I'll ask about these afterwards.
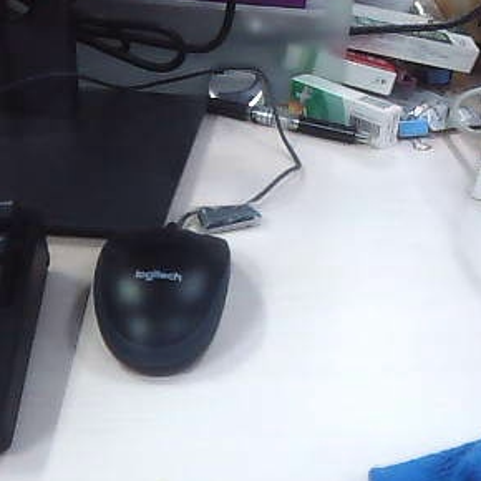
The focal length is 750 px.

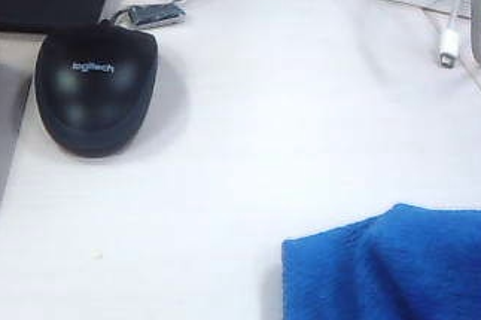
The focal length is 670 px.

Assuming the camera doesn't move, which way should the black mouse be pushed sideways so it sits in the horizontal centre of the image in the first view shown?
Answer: right
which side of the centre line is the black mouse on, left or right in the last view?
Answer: left
